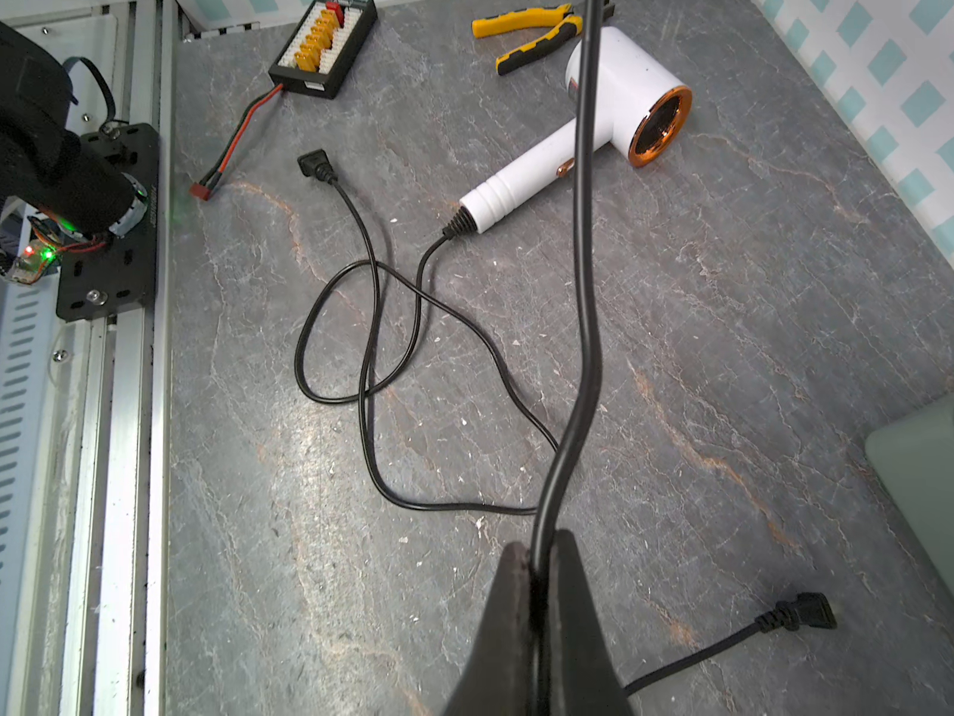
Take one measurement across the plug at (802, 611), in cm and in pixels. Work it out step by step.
Physical size: about 4.4 cm
Opposite edges: (764, 613), (831, 610)
Size in the image = sqrt((831 - 764)^2 + (613 - 610)^2) = 67 px
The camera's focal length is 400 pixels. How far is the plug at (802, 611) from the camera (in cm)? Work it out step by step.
Depth = focal length * physical size / size in the image = 400 * 4.4 / 67 = 26.3 cm
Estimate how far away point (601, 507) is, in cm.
30.2
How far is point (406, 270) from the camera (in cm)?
36.6
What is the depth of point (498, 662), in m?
0.07
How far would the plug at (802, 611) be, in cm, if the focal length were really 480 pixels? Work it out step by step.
Depth = focal length * physical size / size in the image = 480 * 4.4 / 67 = 31.5 cm
